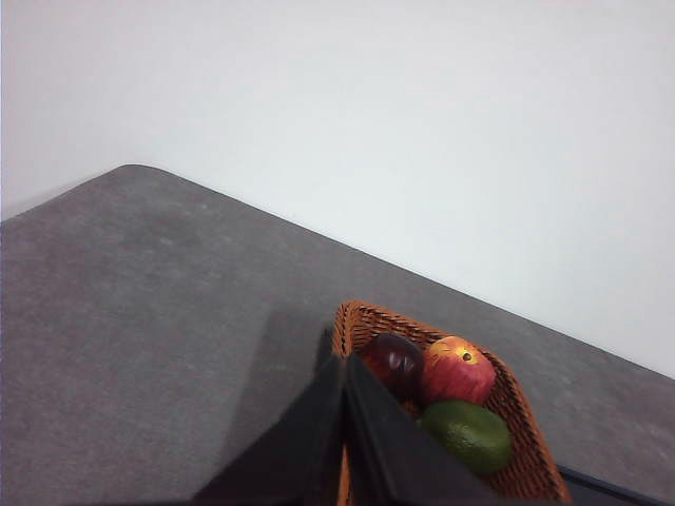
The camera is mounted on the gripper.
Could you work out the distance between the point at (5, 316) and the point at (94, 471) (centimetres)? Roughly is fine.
16 centimetres
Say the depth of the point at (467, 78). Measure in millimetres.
679 millimetres
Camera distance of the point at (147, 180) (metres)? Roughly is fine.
0.70 metres
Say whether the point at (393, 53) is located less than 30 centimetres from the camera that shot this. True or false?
false
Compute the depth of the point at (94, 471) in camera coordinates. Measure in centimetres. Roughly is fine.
29 centimetres
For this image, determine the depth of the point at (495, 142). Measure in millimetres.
717 millimetres
